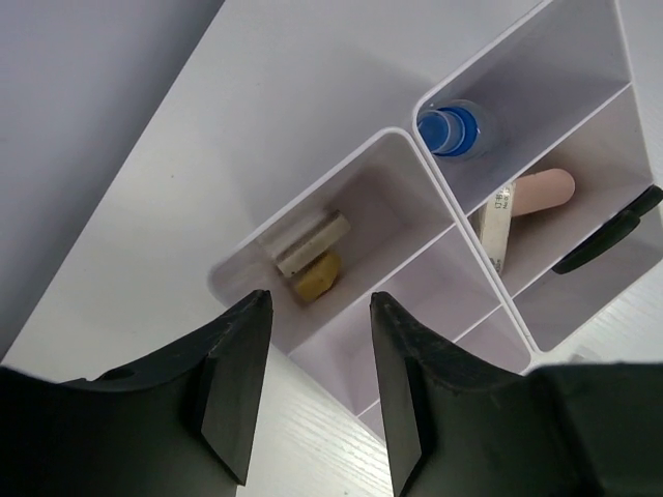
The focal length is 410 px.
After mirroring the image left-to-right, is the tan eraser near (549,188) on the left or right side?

left

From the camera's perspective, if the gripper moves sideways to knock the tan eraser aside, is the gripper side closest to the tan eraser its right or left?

right

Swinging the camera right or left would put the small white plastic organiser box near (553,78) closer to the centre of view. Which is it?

right

